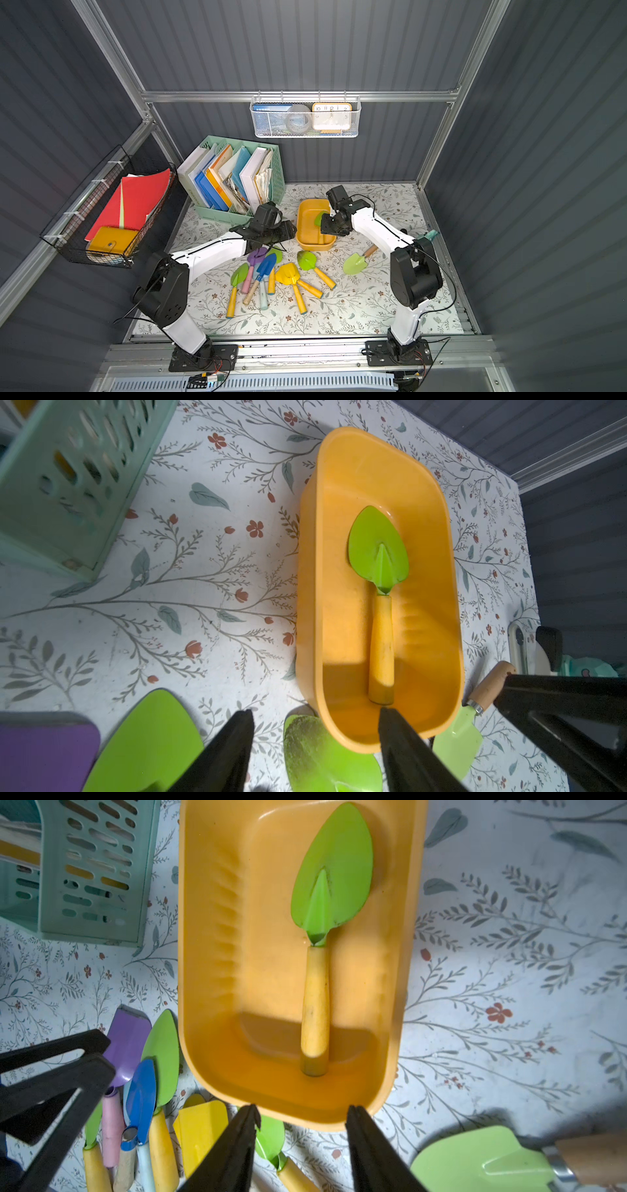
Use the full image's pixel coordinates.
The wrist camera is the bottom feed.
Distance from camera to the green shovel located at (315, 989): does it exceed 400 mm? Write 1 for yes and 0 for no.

0

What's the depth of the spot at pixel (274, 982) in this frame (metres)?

0.22 m

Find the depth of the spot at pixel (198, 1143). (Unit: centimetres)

24 cm

